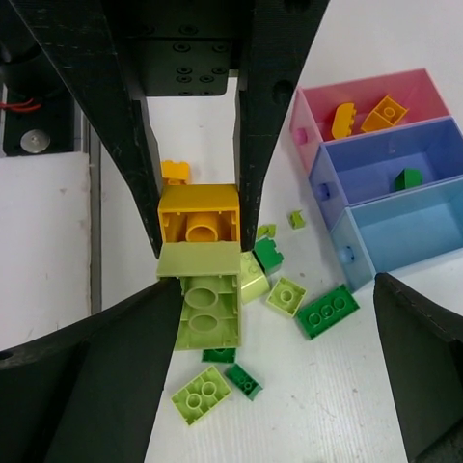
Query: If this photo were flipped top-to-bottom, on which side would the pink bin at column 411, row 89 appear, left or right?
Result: Right
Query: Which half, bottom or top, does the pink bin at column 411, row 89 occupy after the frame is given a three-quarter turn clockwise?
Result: Top
